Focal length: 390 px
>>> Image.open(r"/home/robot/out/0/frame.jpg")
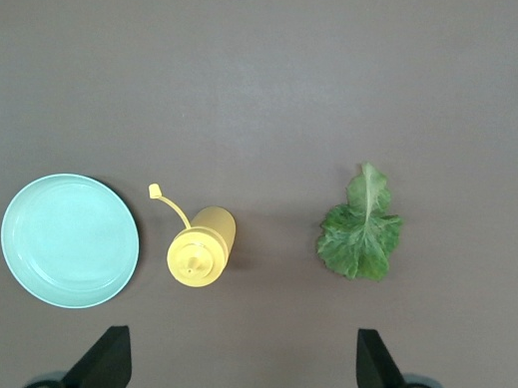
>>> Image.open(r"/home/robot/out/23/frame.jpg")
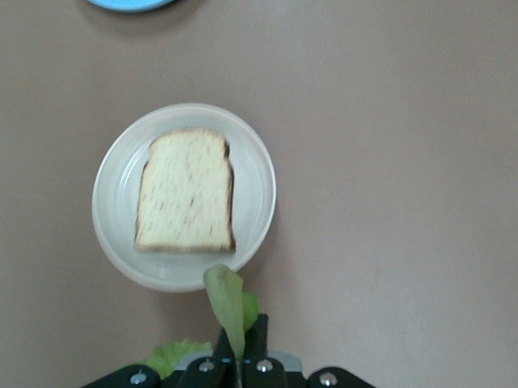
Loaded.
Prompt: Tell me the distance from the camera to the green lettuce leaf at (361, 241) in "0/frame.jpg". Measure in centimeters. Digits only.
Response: 55.6

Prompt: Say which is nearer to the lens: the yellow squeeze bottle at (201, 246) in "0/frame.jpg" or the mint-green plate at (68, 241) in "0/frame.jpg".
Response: yellow squeeze bottle

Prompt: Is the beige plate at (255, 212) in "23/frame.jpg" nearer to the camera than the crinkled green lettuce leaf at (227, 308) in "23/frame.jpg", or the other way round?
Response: crinkled green lettuce leaf

